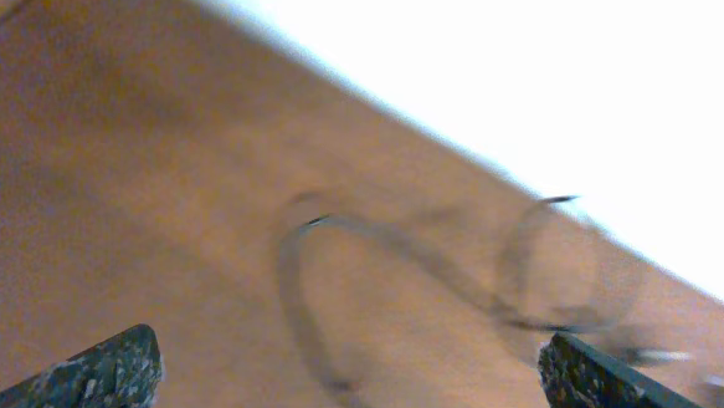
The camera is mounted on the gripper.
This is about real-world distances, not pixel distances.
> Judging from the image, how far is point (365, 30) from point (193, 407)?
about 25.1 centimetres
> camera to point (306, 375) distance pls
about 22.1 centimetres
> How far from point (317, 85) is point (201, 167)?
about 9.9 centimetres
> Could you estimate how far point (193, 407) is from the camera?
about 20.5 centimetres
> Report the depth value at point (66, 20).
about 26.9 centimetres
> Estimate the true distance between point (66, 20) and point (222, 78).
about 11.1 centimetres
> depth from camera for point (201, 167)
about 25.1 centimetres
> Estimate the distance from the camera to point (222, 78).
about 27.6 centimetres
